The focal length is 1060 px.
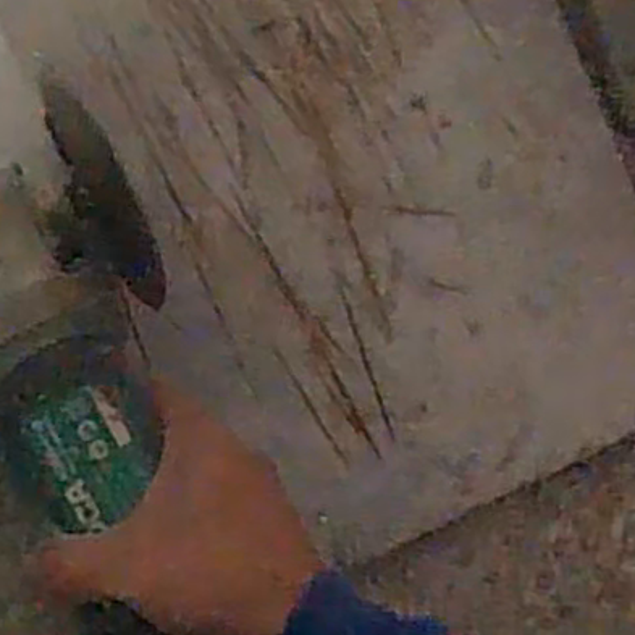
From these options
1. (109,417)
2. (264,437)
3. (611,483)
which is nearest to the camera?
(109,417)

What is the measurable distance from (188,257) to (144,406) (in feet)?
0.43

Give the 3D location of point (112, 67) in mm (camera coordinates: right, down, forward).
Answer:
(-101, -123, 504)

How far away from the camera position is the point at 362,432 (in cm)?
53.9

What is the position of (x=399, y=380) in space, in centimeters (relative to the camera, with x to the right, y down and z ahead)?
(4.1, 3.1, 54.3)

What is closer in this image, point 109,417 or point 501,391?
point 109,417

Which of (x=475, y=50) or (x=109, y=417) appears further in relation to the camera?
(x=475, y=50)

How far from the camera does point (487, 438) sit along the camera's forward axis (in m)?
0.56

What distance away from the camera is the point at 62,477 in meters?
0.39

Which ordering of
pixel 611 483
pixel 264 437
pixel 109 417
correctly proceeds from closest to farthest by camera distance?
pixel 109 417 → pixel 264 437 → pixel 611 483

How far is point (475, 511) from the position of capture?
0.56 m

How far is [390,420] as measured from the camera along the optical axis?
1.781 feet

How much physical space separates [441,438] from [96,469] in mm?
215

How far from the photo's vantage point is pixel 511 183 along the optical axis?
21.84 inches

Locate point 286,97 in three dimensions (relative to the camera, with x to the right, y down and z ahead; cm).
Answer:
(-1.6, -11.1, 53.0)

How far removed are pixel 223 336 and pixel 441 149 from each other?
0.15 meters

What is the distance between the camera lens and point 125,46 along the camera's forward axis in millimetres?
507

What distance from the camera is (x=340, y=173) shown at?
1.752 feet

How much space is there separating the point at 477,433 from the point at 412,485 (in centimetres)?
4.3

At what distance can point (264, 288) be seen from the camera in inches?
20.61

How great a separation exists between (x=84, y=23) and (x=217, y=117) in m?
0.08

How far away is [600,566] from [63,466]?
326mm
